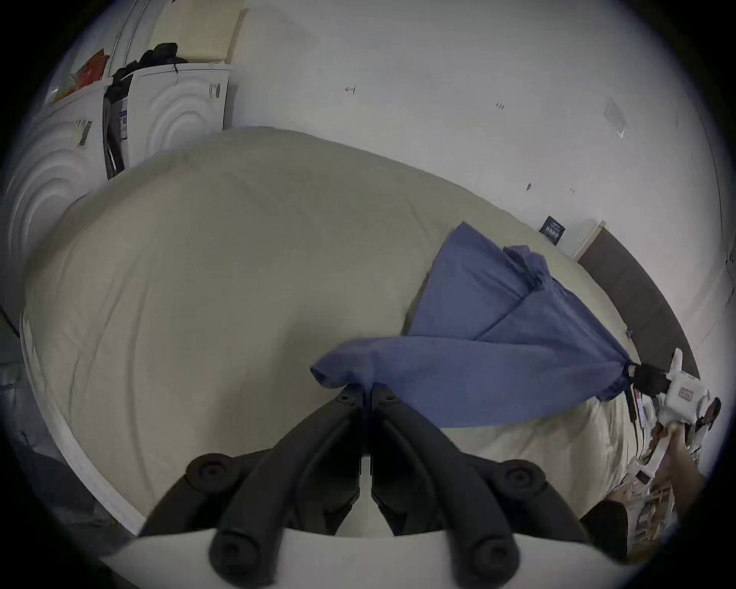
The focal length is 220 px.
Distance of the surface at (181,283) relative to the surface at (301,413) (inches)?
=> 6.4 inches
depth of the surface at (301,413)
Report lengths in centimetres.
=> 13.4 centimetres
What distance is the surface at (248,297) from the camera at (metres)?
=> 0.174 metres
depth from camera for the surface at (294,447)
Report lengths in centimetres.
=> 5.7 centimetres
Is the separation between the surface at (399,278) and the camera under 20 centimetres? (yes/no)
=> no
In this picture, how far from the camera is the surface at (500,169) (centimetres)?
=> 80.8 centimetres
